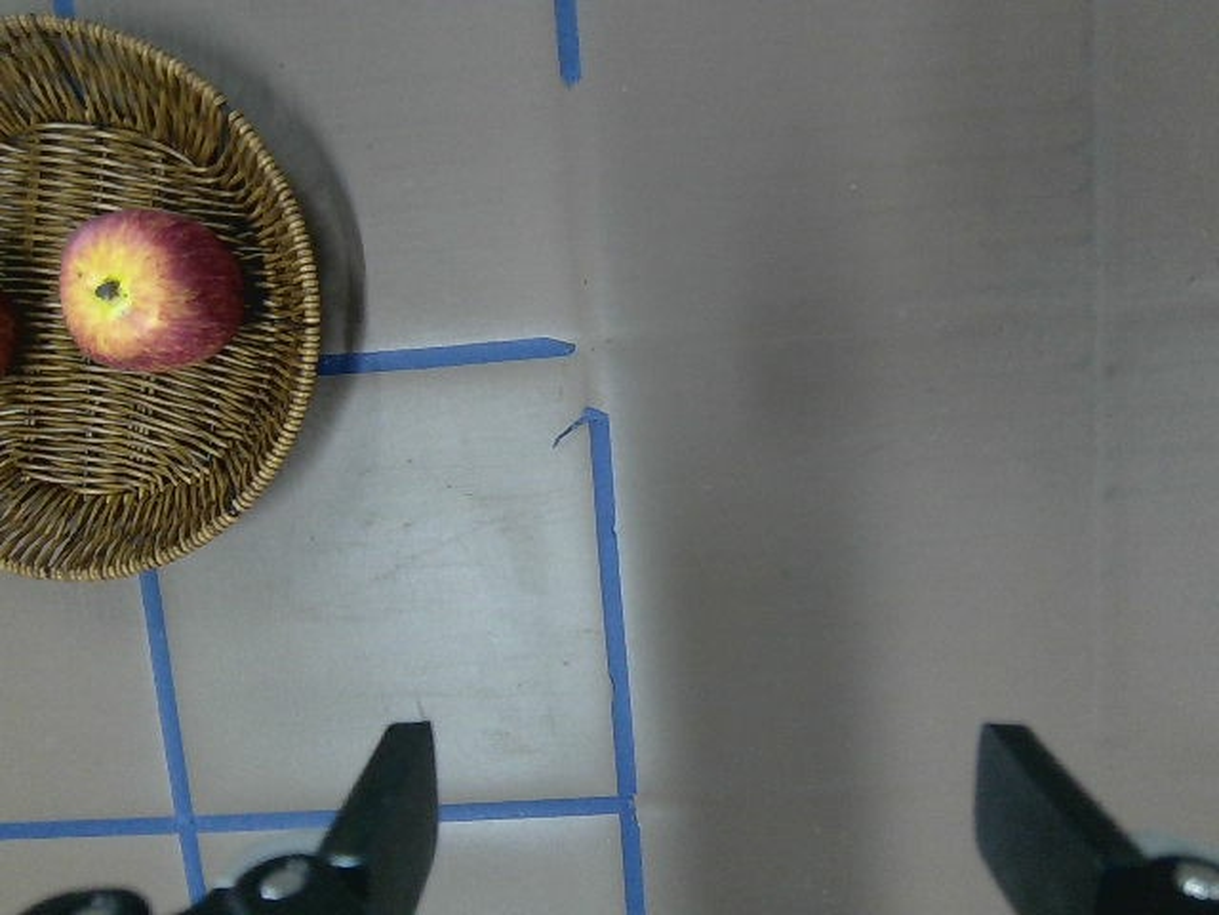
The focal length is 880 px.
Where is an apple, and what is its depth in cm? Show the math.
Pixel: (149, 284)
Edges: (151, 210), (151, 370)
Apparent span = 370 - 210 = 160 px
True span ≈ 6.8 cm
Depth = focal length · true span / apparent span = 880 · 6.8 / 160 = 37.4 cm
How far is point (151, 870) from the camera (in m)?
0.47
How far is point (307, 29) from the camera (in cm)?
40.8
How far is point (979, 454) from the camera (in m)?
0.42
